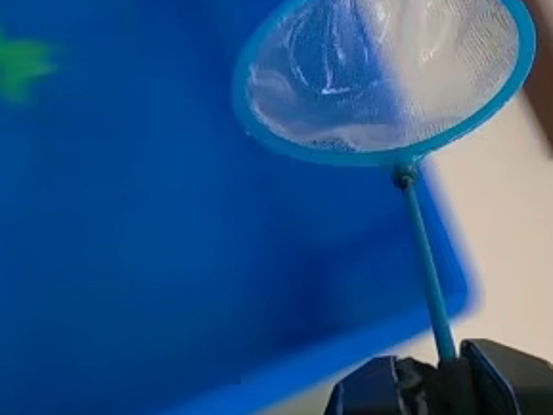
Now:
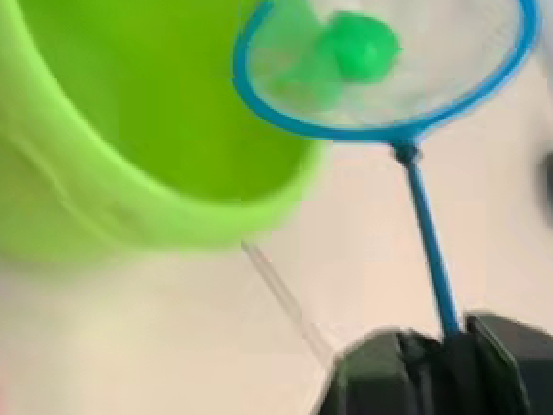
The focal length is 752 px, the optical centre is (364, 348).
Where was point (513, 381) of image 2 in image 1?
on the gripper
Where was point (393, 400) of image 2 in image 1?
on the gripper
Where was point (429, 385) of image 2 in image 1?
on the gripper
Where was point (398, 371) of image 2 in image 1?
on the gripper
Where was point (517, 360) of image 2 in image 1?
on the gripper
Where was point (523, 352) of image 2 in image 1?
on the gripper
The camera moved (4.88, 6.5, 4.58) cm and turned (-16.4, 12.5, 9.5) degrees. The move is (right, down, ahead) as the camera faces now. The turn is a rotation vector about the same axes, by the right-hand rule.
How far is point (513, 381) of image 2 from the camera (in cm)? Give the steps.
Same point in image 1: it moves with the camera, so can't triangulate
Depth by eye ≈ 7.1 cm
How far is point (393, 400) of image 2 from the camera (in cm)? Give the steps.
Same point in image 1: it moves with the camera, so can't triangulate
Depth by eye ≈ 7.0 cm
